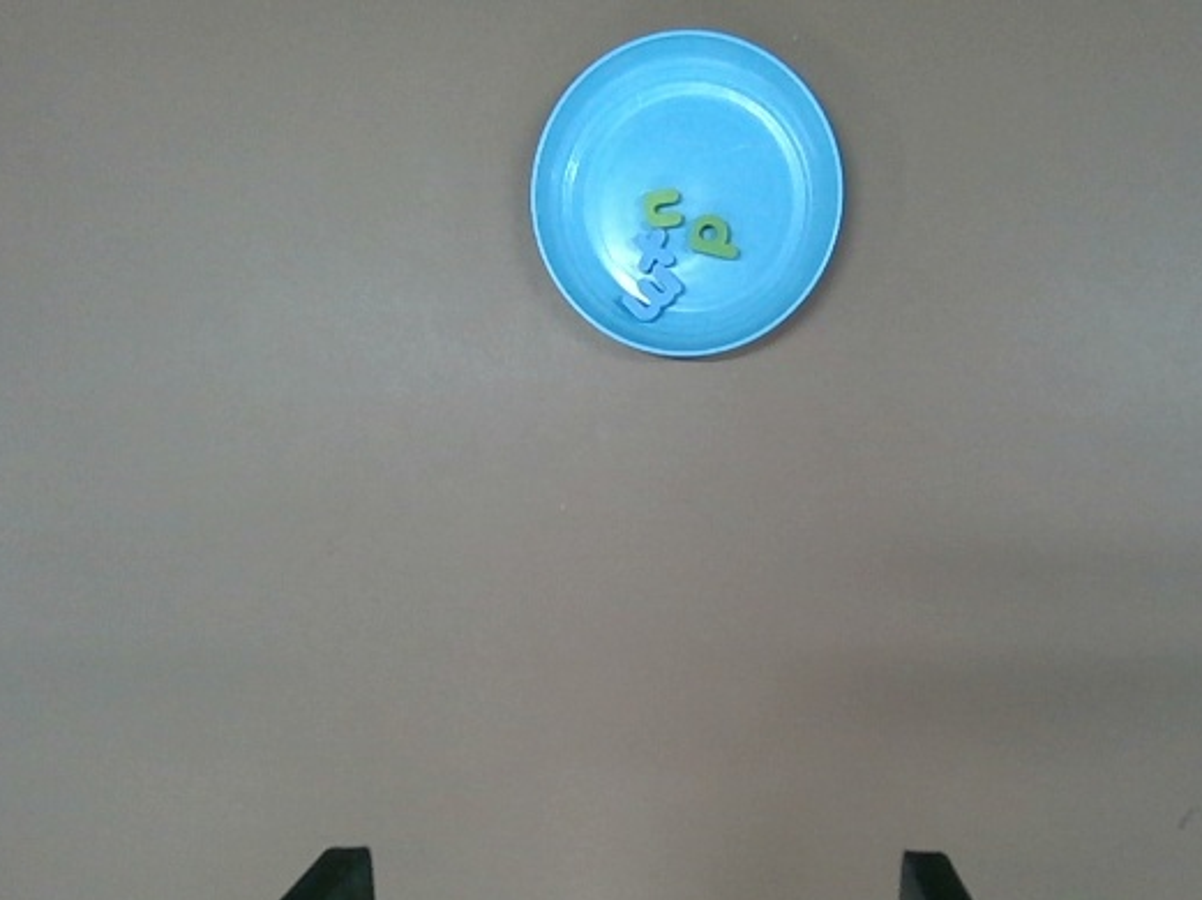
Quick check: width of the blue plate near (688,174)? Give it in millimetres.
198 millimetres.

